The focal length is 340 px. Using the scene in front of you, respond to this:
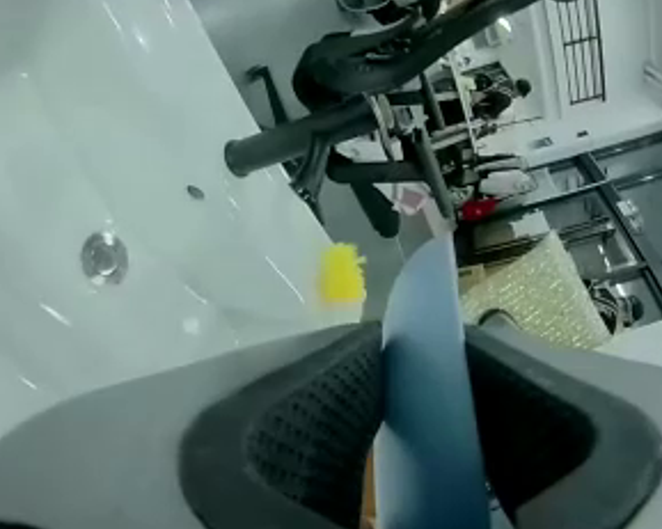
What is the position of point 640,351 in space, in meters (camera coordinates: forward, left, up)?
(2.716, -2.968, -1.105)

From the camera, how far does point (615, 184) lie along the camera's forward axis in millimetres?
4133

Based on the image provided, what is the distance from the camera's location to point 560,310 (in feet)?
0.68

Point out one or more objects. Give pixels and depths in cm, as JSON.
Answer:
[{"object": "plate", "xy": [420, 461], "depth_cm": 10.3}]

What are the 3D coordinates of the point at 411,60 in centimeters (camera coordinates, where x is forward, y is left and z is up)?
(66.7, -16.9, 45.4)

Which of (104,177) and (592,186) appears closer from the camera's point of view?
(104,177)

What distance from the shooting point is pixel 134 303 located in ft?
1.31

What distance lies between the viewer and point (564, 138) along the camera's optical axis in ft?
15.54

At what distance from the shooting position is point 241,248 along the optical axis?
1.412 ft

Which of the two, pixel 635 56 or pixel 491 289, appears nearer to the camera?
pixel 491 289

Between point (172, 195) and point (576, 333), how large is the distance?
1.288 feet

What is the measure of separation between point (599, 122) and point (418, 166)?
6156 millimetres

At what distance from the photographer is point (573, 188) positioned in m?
4.46

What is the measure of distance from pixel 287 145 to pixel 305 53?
2.053ft

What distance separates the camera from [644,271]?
334.5 cm

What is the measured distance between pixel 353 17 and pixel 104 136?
2.90 meters

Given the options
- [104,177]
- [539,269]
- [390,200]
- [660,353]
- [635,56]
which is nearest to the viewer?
[539,269]

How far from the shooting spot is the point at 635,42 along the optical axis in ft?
11.91
